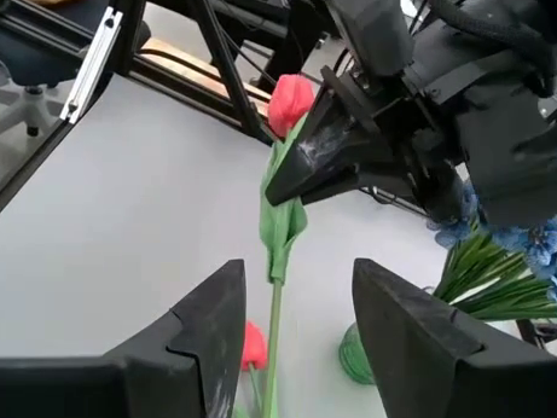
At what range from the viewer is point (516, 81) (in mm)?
185

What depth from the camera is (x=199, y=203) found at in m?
0.482

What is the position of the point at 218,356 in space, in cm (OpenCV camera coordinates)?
(-1.1, 2.6, 6.9)

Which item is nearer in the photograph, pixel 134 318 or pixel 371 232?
pixel 134 318

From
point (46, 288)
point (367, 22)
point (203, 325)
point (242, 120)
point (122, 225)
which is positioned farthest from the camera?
point (242, 120)

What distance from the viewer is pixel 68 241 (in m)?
0.368

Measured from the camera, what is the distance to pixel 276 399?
14.70 inches

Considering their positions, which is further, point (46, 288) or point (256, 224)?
point (256, 224)

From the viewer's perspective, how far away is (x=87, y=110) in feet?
1.593

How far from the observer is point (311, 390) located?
1.304 feet

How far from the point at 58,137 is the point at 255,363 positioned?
0.336m

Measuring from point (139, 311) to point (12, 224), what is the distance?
0.143m

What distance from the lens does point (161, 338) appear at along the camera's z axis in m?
0.062

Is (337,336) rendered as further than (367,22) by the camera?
Yes

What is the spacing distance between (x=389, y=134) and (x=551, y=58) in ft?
0.252

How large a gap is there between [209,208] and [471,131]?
13.71 inches

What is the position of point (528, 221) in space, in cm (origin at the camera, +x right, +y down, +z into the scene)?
(11.7, 0.6, 18.7)

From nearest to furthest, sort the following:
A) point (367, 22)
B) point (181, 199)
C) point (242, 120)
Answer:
point (367, 22), point (181, 199), point (242, 120)

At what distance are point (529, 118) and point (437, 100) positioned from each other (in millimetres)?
40

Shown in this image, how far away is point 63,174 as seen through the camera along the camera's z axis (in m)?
0.411

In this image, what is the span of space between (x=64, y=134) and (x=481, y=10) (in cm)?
43.2

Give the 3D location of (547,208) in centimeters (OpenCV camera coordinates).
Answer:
(12.1, 0.0, 18.0)

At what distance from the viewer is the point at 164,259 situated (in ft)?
1.346
